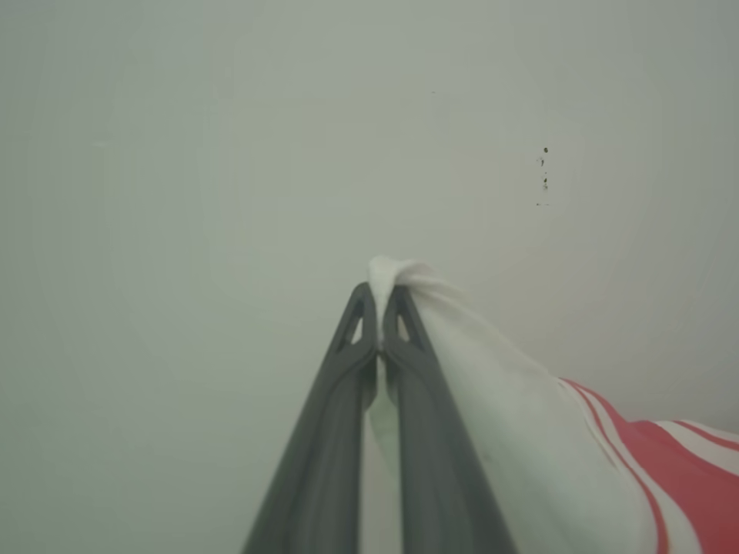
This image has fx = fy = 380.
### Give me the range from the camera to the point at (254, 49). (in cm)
38.5

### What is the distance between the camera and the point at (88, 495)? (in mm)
429

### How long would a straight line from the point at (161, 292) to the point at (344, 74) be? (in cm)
28.9

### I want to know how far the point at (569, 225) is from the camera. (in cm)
32.7

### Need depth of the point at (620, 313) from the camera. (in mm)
323

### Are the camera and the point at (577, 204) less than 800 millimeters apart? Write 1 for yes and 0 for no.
1

